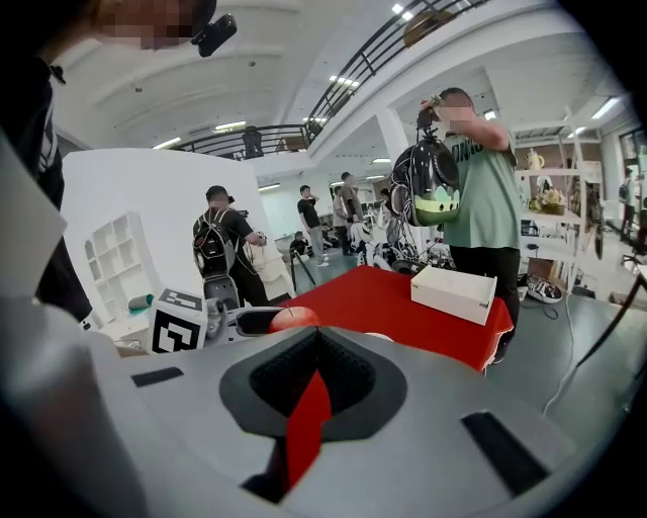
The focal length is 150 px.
From the lens, the spot at pixel (270, 356) is about 6.4 centimetres away.
Taking depth into account, the spot at pixel (262, 340) and the spot at pixel (318, 159) are 421.6 centimetres apart.
The z-distance from the camera to the spot at pixel (297, 244) is 412.7 centimetres.
Measured from the camera, the spot at pixel (318, 159) is 350.6 centimetres away.
The depth of the spot at pixel (407, 356) is 6.0 centimetres.
